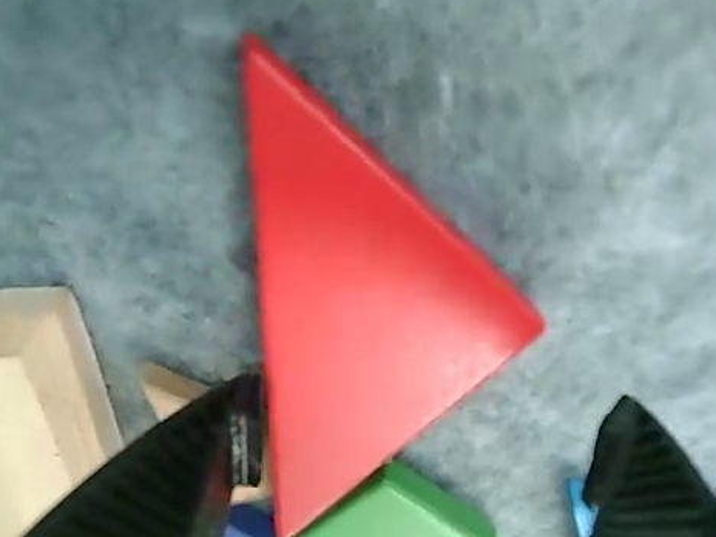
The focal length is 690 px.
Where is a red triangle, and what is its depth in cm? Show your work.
Pixel: (391, 318)
Edge pixels: (260, 289), (497, 273)
Span in the image = √((497 − 260)² + (289 − 273)²) = 238 px
True span ≈ 3.9 cm
Distance = focal length × true span ÷ span in the image = 690 × 3.9 ÷ 238 = 11.3 cm
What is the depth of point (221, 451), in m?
0.105
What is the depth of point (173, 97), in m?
0.108
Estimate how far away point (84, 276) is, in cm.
12.8
